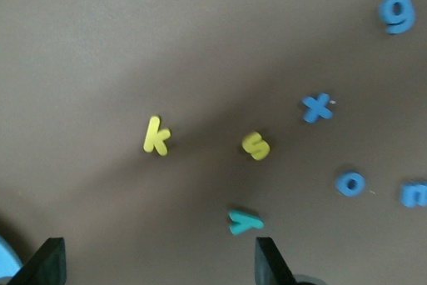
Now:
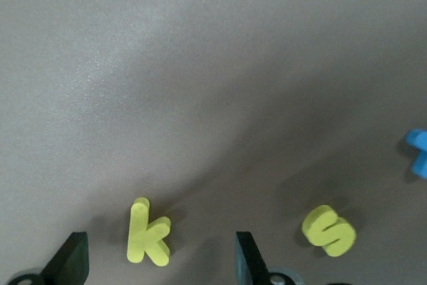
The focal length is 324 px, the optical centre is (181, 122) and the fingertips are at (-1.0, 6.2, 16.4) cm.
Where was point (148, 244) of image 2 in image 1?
[157, 141]
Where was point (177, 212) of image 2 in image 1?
[175, 127]
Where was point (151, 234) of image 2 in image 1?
[159, 135]
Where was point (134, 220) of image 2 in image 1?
[151, 126]
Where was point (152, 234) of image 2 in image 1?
[160, 136]
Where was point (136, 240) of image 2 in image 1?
[150, 138]
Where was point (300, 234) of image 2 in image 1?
[240, 147]
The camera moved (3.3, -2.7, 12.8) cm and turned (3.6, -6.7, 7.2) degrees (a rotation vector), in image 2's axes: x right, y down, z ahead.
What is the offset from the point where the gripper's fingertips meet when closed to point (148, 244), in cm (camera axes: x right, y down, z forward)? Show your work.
Match in image 1: (157, 141)
Lens distortion: small
Without the rotation = (157, 141) rotated by (-3.6, 6.7, -7.2) degrees = (199, 162)
Disparity in y = 162 - 244 = -82 px
Pixels from centre = 162 - 122 = 40 px
Depth = (focal length × move down - pixels from centre × move ahead) / disparity = (324 × (-2.7) - 40 × 12.8) / (-82) = (-874.8 - 512) / (-82) = -1386.8 / (-82) = 16.9 cm
Right of the camera = (x - centre x) × depth / focal length = (148 - 181) × 16.9 / 324 = -1.7 cm
Down from the camera = (y - centre y) × depth / focal length = (244 - 122) × 16.9 / 324 = 6.4 cm
From the fingertips = (right, down, depth) - fingertips = (-1.7, 6.4, 16.9) - (-1.0, 6.2, 16.4) = (-0.7, 0.2, 0.5) cm
Between the fingers? maybe
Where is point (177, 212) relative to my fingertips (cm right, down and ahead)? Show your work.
Match in image 1: (175, 127)
Lens distortion: small
Without the rotation = (175, 127) rotated by (-3.6, 6.7, -7.2) degrees = (215, 146)
Disparity in y = 146 - 212 = -66 px
Pixels from centre = 146 - 122 = 24 px
Depth = (focal length × move down - pixels from centre × move ahead) / disparity = (324 × (-2.7) - 24 × 12.8) / (-66) = (-874.8 - 307.2) / (-66) = -1182 / (-66) = 17.9 cm
Right of the camera = (x - centre x) × depth / focal length = (177 - 181) × 17.9 / 324 = -0.2 cm
Down from the camera = (y - centre y) × depth / focal length = (212 - 122) × 17.9 / 324 = 5.0 cm
From the fingertips = (right, down, depth) - fingertips = (-0.2, 5.0, 17.9) - (-1.0, 6.2, 16.4) = (0.8, -1.2, 1.5) cm
Between the fingers? no
